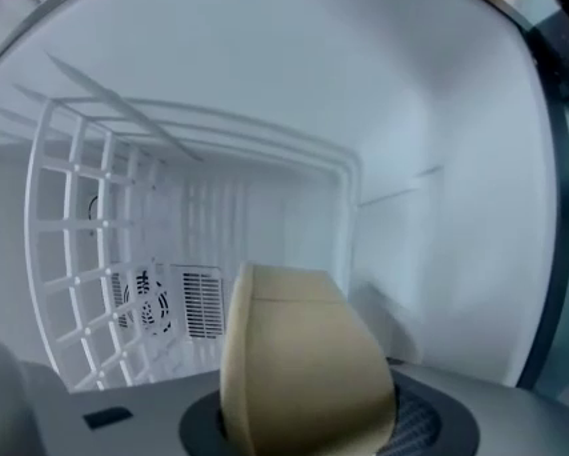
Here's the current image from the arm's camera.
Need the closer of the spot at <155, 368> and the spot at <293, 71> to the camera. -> The spot at <293, 71>.
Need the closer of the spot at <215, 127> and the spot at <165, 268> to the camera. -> The spot at <215, 127>.
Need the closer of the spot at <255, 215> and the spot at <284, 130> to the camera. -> The spot at <284, 130>.
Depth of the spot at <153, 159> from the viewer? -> 21.2 cm.
